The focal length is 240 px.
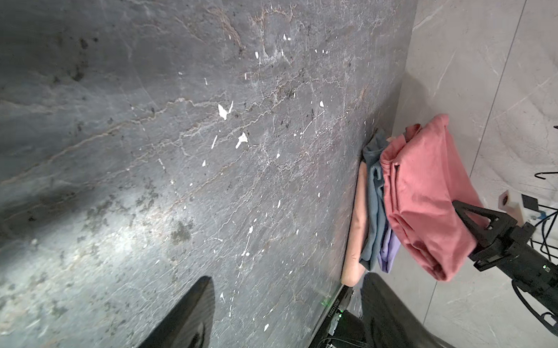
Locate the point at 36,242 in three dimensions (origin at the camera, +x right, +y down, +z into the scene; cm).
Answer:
(-8.5, 2.2, 9.0)

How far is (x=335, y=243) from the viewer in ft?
1.287

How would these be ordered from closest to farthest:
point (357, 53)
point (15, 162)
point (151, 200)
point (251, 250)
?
point (15, 162)
point (151, 200)
point (251, 250)
point (357, 53)

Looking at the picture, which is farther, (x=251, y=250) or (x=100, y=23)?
(x=251, y=250)

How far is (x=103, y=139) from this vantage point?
9.6cm

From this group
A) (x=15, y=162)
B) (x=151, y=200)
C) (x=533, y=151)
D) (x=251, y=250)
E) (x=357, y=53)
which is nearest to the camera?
(x=15, y=162)

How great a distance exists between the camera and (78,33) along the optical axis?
3.21 inches

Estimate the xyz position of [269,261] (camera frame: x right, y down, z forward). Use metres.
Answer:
(-0.008, 0.074, 0.226)

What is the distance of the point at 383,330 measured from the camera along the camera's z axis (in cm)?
7.8

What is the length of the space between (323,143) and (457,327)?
0.755 metres

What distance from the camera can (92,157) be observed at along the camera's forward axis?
95mm

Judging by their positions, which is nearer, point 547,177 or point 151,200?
point 151,200

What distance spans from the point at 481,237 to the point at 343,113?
0.301 meters

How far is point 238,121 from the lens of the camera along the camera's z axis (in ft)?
0.492

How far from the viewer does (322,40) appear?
20.4 cm

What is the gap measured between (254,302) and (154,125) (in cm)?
17.4

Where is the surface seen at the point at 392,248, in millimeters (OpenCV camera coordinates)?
(204, 123, 429)

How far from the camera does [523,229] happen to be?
35.1 centimetres

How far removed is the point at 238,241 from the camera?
0.596 ft

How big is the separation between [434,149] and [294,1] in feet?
1.140

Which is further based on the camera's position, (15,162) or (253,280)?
(253,280)

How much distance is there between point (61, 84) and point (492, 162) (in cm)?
70.0

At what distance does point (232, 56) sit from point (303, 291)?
0.280 meters
